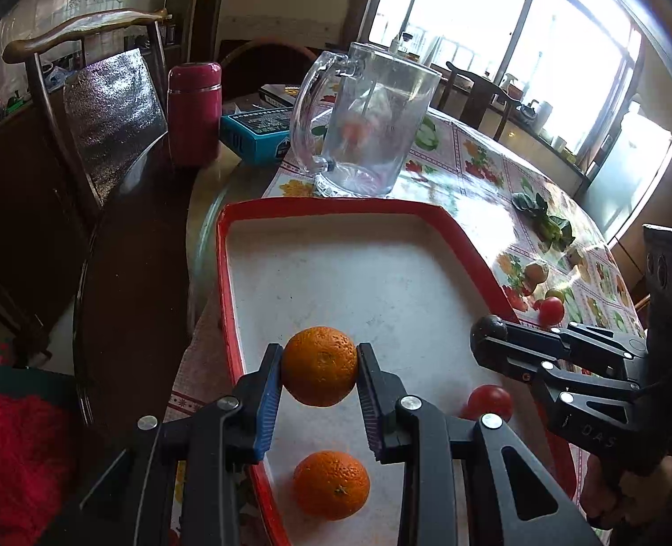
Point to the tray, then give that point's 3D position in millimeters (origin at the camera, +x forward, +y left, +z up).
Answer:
(332,207), at (214, 3, 52)

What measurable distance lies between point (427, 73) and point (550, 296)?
0.884ft

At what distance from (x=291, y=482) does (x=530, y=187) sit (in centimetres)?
60.0

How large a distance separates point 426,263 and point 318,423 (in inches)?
6.35

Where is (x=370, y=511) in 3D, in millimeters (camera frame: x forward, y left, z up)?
(104, -21, -127)

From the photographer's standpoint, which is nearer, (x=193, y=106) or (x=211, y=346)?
(x=211, y=346)

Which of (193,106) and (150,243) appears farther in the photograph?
(193,106)

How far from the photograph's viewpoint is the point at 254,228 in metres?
0.193

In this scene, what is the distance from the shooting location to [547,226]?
1.176 feet

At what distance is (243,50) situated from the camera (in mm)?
1160

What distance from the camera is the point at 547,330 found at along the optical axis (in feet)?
0.764

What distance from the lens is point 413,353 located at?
0.174 metres

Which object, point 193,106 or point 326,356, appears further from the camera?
point 193,106

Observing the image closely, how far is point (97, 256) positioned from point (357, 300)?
24.1 cm

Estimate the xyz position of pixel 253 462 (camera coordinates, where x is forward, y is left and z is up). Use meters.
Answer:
(0.062, 0.023, -0.055)

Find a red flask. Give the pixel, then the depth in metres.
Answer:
[194, 113], 0.241 metres

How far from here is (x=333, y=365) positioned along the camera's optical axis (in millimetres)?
101

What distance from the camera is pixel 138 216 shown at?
0.227m

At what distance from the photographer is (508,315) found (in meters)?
0.191
